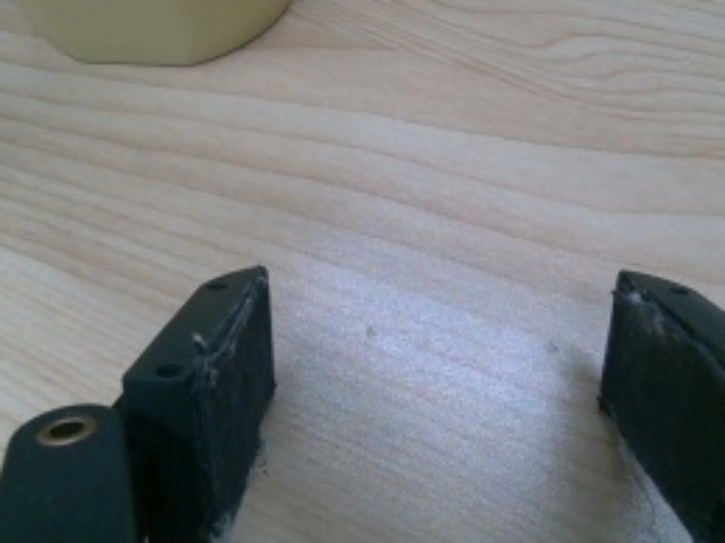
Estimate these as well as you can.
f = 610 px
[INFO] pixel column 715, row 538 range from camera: 67 mm.
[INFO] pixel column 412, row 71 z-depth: 148 mm.
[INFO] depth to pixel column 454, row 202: 127 mm.
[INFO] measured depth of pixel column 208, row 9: 140 mm.
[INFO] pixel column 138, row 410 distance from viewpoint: 66 mm.
